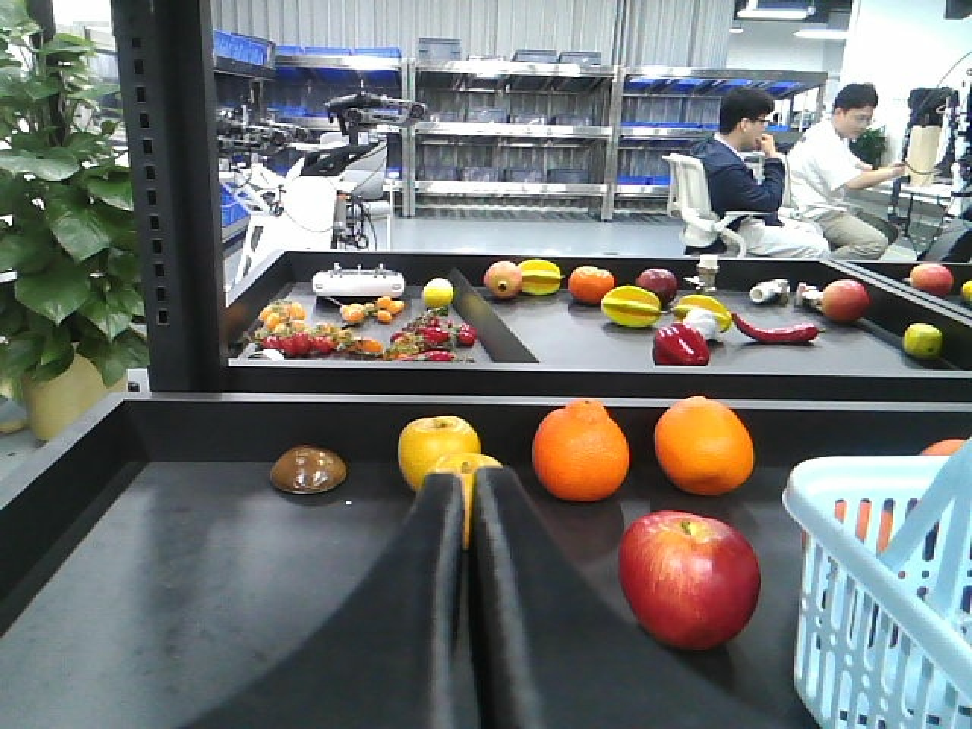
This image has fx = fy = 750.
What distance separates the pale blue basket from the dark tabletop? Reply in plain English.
Between the pale blue basket and the dark tabletop, the distance is 18.6 in.
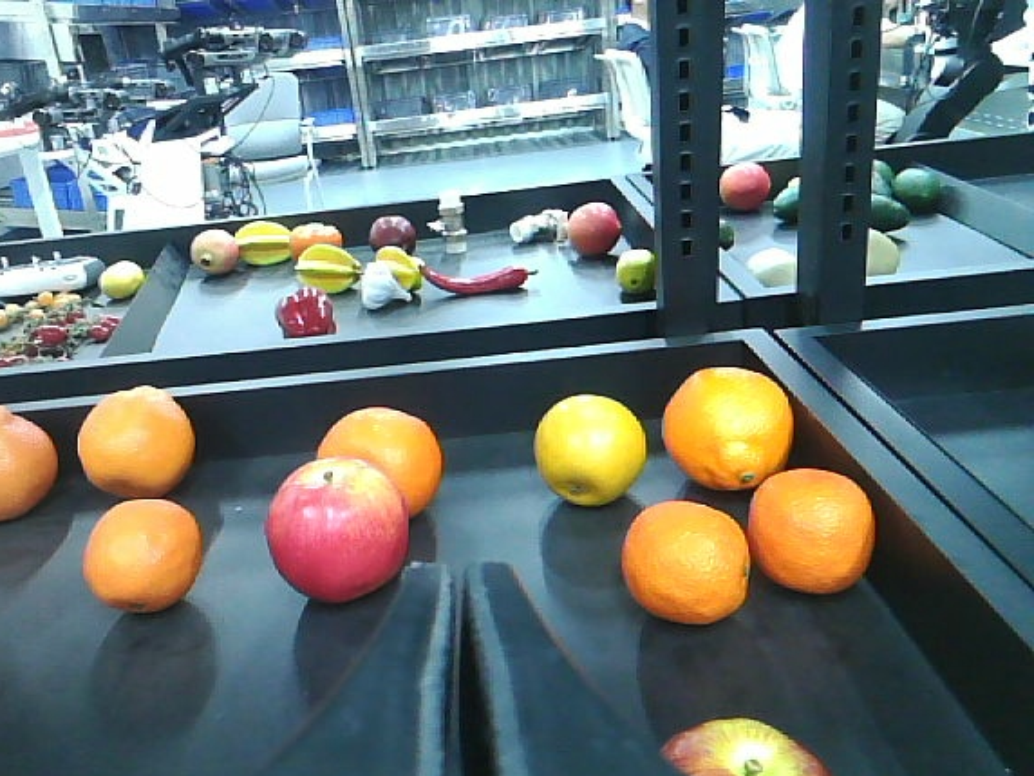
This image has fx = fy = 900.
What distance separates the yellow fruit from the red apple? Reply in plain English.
Between the yellow fruit and the red apple, the distance is 7.8 in.
